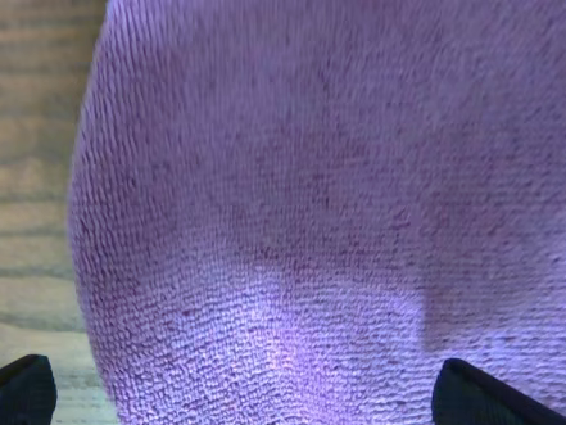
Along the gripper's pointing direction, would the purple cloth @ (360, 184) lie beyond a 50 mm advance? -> No
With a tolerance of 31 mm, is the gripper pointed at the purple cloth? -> No
